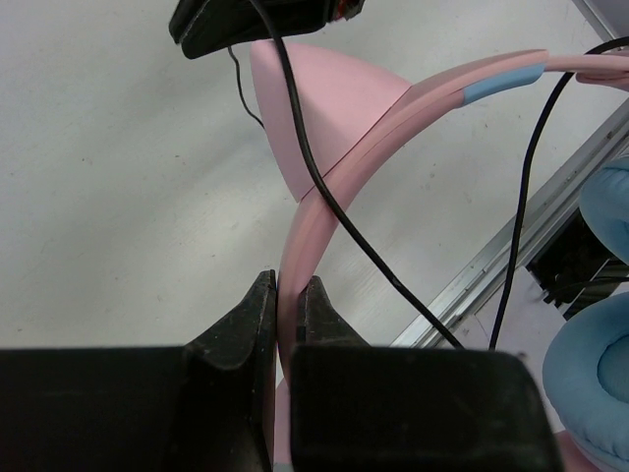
Determine whether the point at (398, 270) is located at a distance greater than 89 cm from the camera.
no

between the point at (560, 365) and the point at (81, 302) which is further from camera
the point at (81, 302)

Let me check the distance from the point at (334, 57) to the point at (398, 270).
34.5 cm

Which one is closer up, the point at (194, 271) or the point at (334, 57)?
the point at (334, 57)

Report the depth value at the point at (486, 196).
46.6 cm

